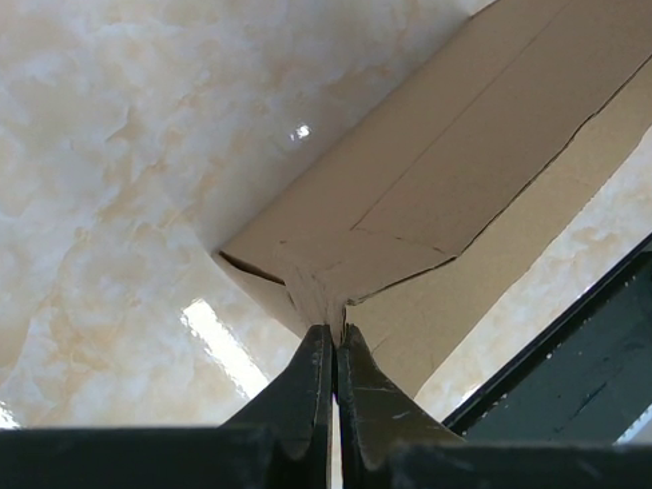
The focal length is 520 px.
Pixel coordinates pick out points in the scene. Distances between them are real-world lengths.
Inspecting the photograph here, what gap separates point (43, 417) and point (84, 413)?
2.3 centimetres

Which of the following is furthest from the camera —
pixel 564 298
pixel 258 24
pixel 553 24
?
pixel 564 298

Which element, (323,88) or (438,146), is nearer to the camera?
(438,146)

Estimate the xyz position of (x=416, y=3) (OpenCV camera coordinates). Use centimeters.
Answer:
(6.5, -17.3, 38.2)

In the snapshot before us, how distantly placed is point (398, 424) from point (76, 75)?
0.31 m

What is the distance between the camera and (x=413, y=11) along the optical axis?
15.00 inches

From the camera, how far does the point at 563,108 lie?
7.32 inches

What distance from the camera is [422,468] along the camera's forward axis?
1.25 inches

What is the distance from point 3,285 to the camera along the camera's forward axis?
30.4cm

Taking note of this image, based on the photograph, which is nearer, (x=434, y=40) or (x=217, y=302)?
(x=217, y=302)

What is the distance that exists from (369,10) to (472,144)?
0.689ft

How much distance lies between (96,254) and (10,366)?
8.3 cm

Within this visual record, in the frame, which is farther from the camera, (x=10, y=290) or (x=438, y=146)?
(x=10, y=290)

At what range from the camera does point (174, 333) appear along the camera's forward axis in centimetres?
33.7

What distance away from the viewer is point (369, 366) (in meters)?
0.11

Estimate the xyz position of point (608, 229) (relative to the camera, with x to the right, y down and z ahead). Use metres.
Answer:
(0.247, -0.013, 0.451)

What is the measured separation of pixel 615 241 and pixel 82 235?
0.42 meters

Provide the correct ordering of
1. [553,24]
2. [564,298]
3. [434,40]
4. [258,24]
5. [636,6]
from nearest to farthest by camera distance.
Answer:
[636,6], [553,24], [258,24], [434,40], [564,298]

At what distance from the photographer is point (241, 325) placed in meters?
0.35

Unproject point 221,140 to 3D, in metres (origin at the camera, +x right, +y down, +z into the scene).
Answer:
(-0.067, -0.066, 0.341)

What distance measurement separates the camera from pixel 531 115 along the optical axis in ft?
0.64

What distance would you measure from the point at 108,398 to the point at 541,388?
1.110ft

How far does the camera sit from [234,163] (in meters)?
0.34
